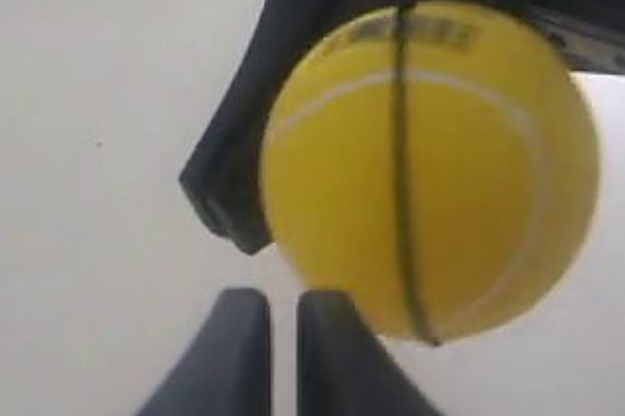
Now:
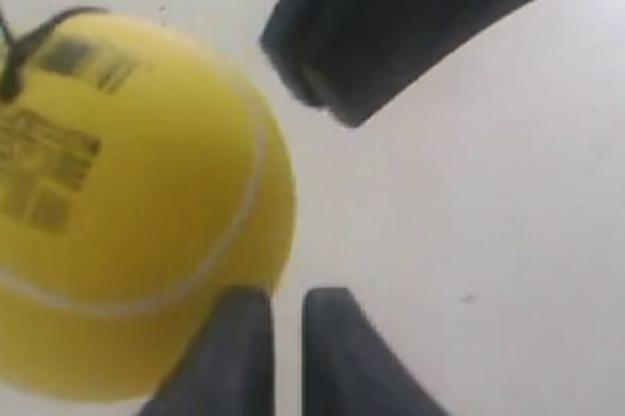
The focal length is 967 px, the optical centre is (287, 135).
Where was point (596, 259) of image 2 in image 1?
[502, 393]
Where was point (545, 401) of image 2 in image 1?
out of view
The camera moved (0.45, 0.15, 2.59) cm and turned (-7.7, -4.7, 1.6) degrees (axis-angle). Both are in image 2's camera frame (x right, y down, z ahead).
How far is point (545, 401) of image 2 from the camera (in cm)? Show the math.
In image 1: out of view, so can't triangulate
Depth ≈ 28.9 cm
